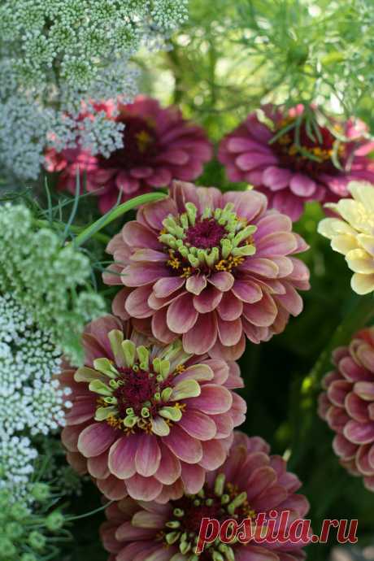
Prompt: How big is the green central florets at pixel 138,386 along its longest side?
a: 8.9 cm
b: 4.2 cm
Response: b

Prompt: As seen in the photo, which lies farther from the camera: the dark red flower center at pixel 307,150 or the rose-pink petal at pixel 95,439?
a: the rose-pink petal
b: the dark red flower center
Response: b

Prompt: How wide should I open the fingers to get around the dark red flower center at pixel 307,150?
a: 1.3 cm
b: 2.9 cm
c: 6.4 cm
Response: b

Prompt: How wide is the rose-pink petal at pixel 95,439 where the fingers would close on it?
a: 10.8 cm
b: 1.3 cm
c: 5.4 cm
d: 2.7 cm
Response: b

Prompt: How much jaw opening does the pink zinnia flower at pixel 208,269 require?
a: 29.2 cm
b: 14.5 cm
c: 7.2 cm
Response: c

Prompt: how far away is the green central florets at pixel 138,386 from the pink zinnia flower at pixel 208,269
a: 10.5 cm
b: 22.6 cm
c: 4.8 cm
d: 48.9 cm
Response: c

